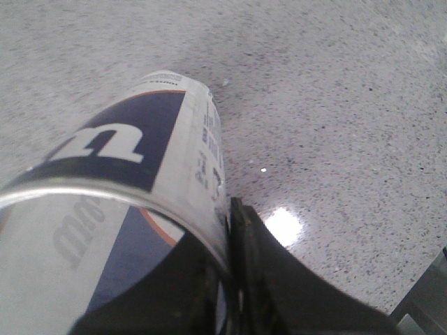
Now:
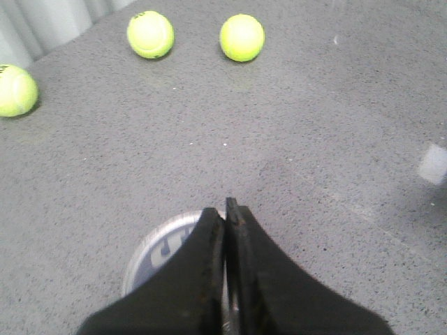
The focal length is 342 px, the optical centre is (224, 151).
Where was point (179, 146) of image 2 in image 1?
out of view
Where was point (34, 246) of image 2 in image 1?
[30, 56]
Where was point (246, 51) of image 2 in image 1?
out of view
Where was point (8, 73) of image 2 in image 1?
out of view
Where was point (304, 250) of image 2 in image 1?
[346, 89]
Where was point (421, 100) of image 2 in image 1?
out of view
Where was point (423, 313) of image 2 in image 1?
out of view
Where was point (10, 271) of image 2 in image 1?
[6, 83]
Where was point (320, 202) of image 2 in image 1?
[375, 34]
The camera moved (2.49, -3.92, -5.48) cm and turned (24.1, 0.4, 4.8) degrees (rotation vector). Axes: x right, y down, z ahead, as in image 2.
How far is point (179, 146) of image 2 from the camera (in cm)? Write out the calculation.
Match in image 1: out of view, so can't triangulate
Estimated depth ≈ 45.5 cm
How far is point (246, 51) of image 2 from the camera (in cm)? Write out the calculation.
Match in image 1: out of view, so can't triangulate
Estimated depth ≈ 50.8 cm
